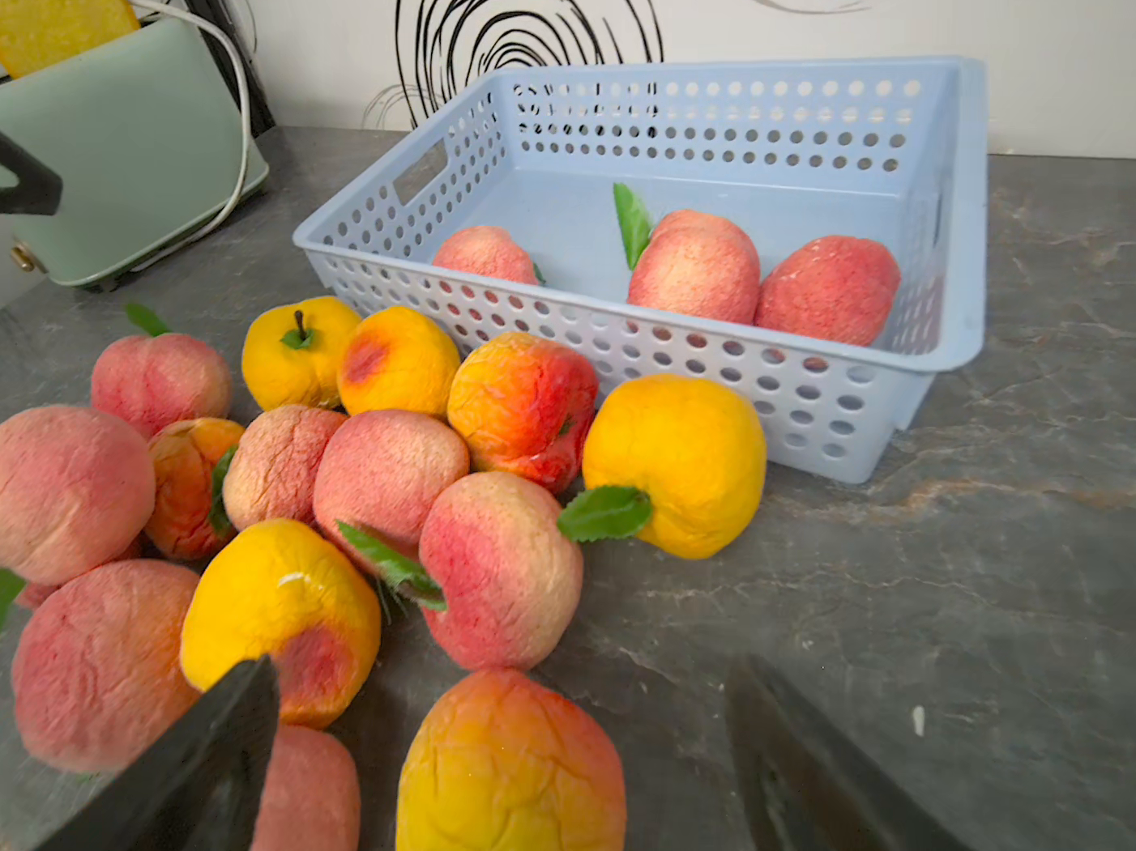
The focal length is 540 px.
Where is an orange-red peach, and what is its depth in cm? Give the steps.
Location: (511, 773)
Edge pixels: (404, 764), (621, 764)
Size in pixels = 621 - 404 = 217 px
Physical size ≈ 6.3 cm
Depth = focal length × physical size / size in pixels = 540 × 6.3 / 217 = 15.7 cm
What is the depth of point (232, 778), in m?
0.081
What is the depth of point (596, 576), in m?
0.242
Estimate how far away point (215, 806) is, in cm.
7.8
